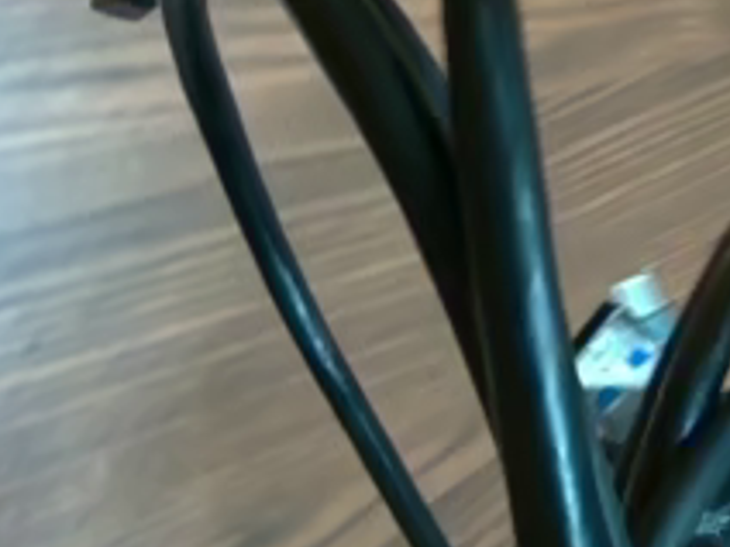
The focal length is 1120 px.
camera to the point at <580, 91> distance pls
The point at <580, 91> sits about 384 mm away.
What's the z-distance of the point at <266, 125> from the camera?
323 mm, roughly.
Which of these is closer to the viewer: the point at <631, 25> or the point at <253, 108>?
Closer: the point at <253, 108>
Please determine whether the point at <507, 194> is closer to the camera than the point at <418, 345>. Write 1 for yes and 0 for no.
1
how far away is the point at <490, 239> from the camera in this shot
Roughly 75 mm.
The point at <490, 239> and the point at <418, 345>: distance?
The distance is about 268 mm.
